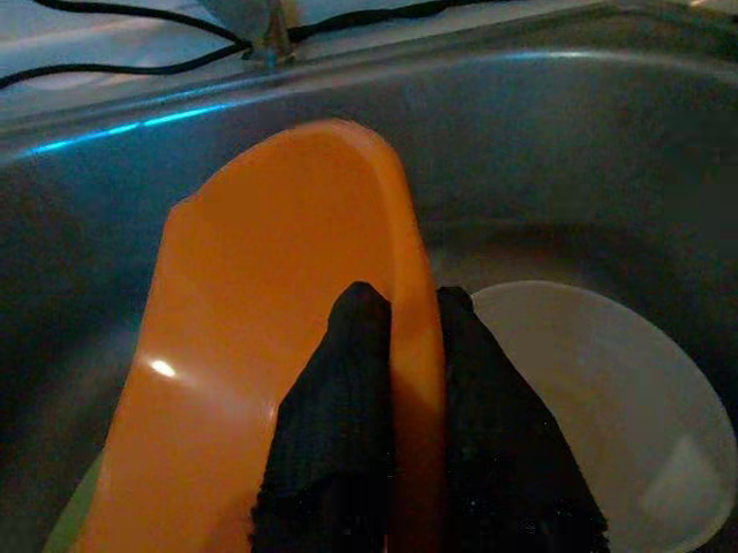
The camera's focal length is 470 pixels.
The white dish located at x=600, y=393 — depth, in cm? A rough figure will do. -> About 26 centimeters from the camera.
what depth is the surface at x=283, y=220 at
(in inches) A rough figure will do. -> I'd estimate 7 inches.
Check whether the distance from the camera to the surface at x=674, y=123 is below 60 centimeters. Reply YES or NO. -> YES
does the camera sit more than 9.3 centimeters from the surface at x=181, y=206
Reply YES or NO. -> YES
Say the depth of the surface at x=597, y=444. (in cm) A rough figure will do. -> That's 24 centimeters.
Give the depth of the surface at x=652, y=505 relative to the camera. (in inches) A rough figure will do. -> It's 9 inches away.
